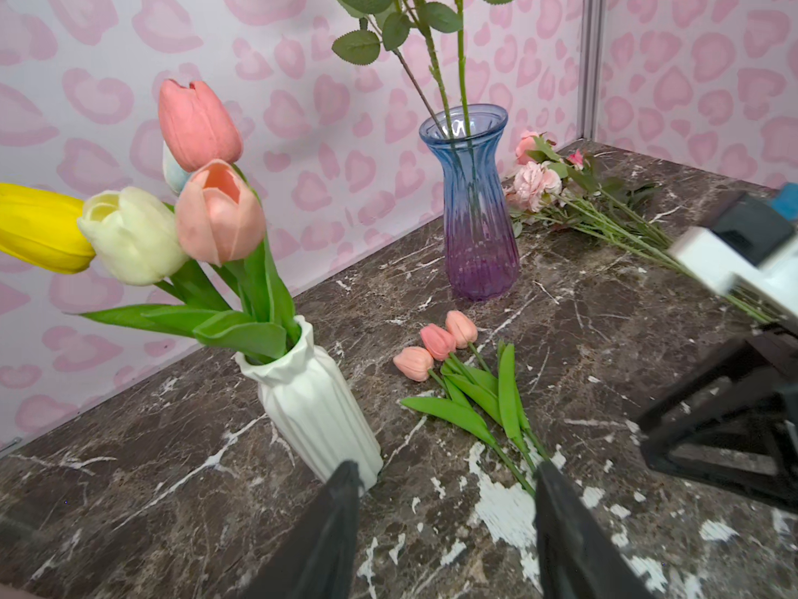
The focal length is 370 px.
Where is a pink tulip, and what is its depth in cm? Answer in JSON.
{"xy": [219, 215], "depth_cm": 14.4}
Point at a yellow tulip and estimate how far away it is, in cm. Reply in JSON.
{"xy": [26, 220], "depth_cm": 16.4}
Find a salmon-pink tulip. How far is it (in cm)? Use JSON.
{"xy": [415, 363], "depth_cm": 42.2}
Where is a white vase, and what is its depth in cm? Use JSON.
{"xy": [306, 397], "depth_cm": 26.0}
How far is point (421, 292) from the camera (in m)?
0.551
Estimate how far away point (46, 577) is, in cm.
34.5
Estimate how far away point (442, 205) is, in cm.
73.3
